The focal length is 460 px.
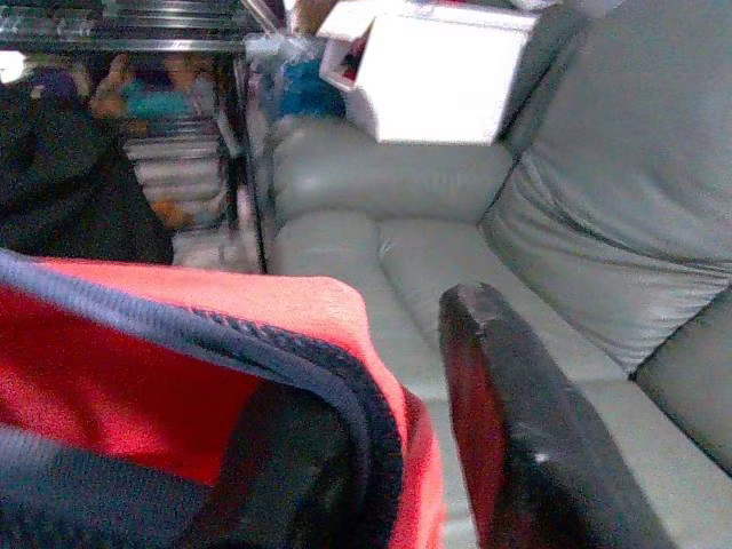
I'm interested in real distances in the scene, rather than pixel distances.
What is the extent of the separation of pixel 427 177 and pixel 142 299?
923mm

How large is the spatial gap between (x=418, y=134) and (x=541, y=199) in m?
0.30

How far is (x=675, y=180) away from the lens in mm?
665

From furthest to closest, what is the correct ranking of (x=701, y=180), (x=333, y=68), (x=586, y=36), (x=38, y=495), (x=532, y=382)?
(x=333, y=68), (x=586, y=36), (x=701, y=180), (x=38, y=495), (x=532, y=382)

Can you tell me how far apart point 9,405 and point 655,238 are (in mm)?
787

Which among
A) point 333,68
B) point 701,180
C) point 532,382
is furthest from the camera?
point 333,68

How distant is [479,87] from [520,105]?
0.381 feet

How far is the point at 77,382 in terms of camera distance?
0.10 metres

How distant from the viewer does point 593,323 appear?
727 millimetres

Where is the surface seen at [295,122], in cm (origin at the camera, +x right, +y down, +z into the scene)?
(-15.5, -32.3, 103.6)

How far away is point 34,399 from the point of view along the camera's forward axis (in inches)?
3.73

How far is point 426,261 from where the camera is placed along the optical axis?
2.797 feet

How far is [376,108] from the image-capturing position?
94.2 centimetres

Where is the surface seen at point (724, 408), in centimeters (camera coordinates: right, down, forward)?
(44.2, 17.5, 56.2)

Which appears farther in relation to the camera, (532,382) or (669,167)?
(669,167)

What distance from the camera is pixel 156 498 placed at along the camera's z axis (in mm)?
86

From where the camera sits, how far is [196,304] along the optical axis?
0.07 metres

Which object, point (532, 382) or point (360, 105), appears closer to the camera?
point (532, 382)

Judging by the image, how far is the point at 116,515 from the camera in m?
0.08

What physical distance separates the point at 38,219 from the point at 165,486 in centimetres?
49.6

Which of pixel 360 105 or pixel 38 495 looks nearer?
pixel 38 495

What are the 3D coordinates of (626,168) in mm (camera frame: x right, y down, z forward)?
(413, -154, 723)

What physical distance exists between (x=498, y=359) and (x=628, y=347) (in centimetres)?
73.9
